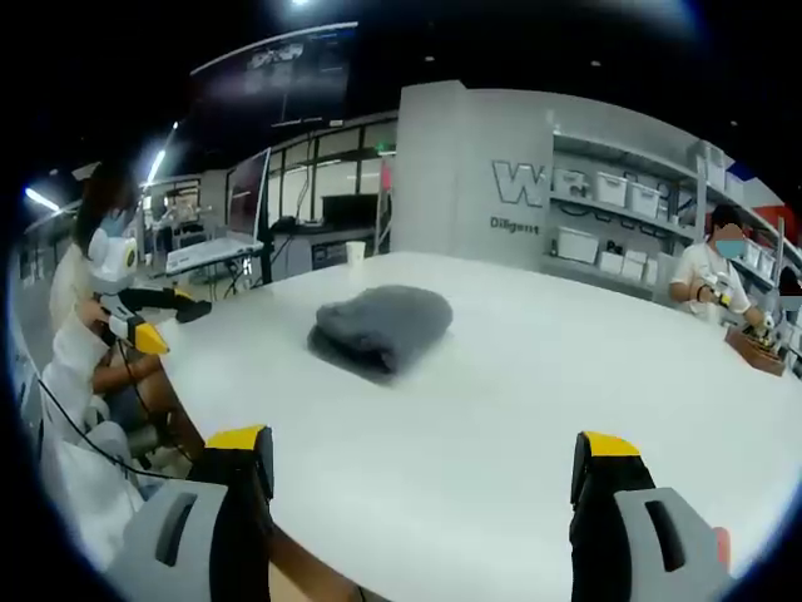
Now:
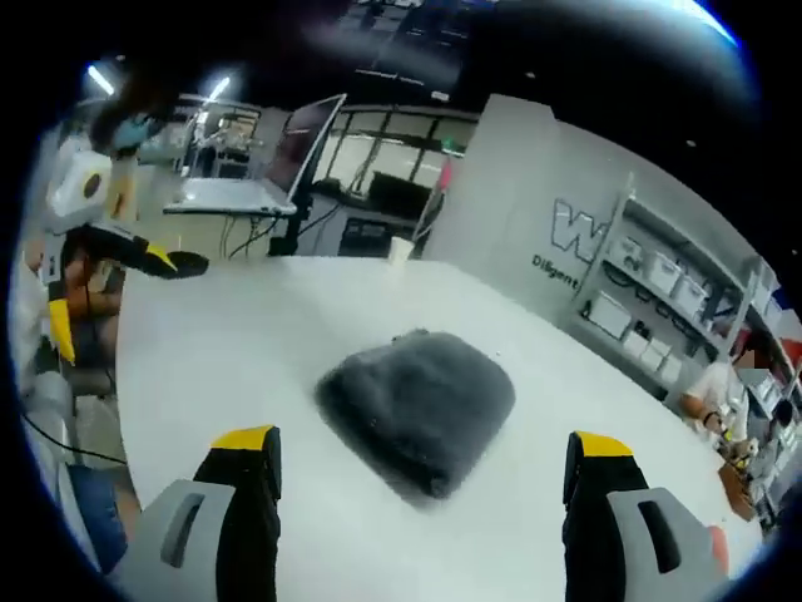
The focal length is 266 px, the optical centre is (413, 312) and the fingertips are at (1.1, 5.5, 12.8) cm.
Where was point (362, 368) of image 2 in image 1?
[328, 311]
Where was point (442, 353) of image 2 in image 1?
[386, 294]
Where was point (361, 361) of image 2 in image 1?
[327, 308]
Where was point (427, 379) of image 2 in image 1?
[376, 308]
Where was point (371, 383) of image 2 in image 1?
[336, 318]
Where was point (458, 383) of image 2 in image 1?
[398, 305]
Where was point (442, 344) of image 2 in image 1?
[387, 290]
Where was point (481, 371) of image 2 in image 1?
[418, 295]
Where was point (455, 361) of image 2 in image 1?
[396, 295]
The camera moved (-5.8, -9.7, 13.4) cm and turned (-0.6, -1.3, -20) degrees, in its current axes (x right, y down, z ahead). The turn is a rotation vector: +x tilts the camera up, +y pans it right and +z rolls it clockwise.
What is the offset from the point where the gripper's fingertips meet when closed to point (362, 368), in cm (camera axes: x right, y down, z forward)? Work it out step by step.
Match in image 1: (328, 311)
Lens distortion: small
With the camera's turn undone = (328, 311) rotated by (0.6, 1.3, 20) degrees = (340, 280)
Disparity in y = 280 − 368 = -88 px
Pixels from centre = 280 − 312 = -32 px
Depth = (focal length × move down − pixels from centre × move ahead) / disparity = (266 × (-9.7) − (-32) × 13.4) / (-88) = (-2580.2 − (-428.8)) / (-88) = -2151.4 / (-88) = 24.4 cm
Right of the camera ≈ -4.8 cm
Down from the camera ≈ 5.3 cm
From the fingertips = (right, down, depth) − fingertips = (-4.8, 5.3, 24.4) − (1.1, 5.5, 12.8) = (-5.9, -0.2, 11.6) cm
If I closed now, would that point be between the fingertips? no
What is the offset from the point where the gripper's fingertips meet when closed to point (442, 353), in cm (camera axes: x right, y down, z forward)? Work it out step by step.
Match in image 1: (386, 294)
Lens distortion: small
With the camera's turn undone = (386, 294) rotated by (0.6, 1.3, 20) degrees = (400, 284)
Disparity in y = 284 − 353 = -69 px
Pixels from centre = 284 − 312 = -28 px
Depth = (focal length × move down − pixels from centre × move ahead) / disparity = (266 × (-9.7) − (-28) × 13.4) / (-69) = (-2580.2 − (-375.2)) / (-69) = -2205 / (-69) = 32.0 cm
Right of the camera = (x − centre x) × depth / focal length = (442 − 413) × 32.0 / 266 = 3.5 cm
Down from the camera = (y − centre y) × depth / focal length = (353 − 312) × 32.0 / 266 = 4.9 cm
From the fingertips = (right, down, depth) − fingertips = (3.5, 4.9, 32.0) − (1.1, 5.5, 12.8) = (2.4, -0.6, 19.2) cm
If I closed now, would that point be between the fingertips? no
